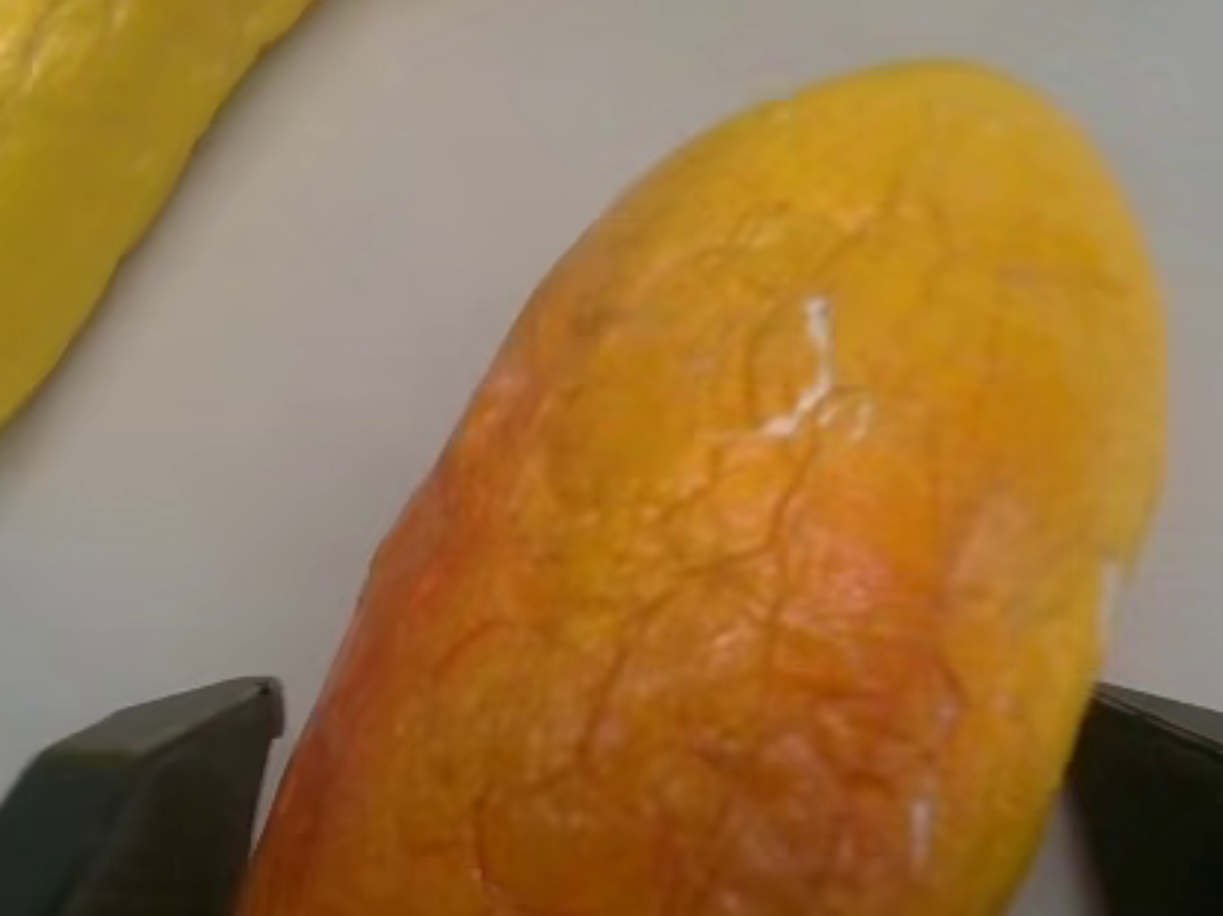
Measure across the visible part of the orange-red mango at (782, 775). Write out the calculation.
Actual span ~ 4.3 cm
Endpoints: (358, 605), (1024, 872)
Span in pixels = sqrt((1024 - 358)**2 + (872 - 605)**2) = 718 px
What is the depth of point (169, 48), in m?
0.113
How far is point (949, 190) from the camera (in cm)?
6.9
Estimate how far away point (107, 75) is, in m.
0.110
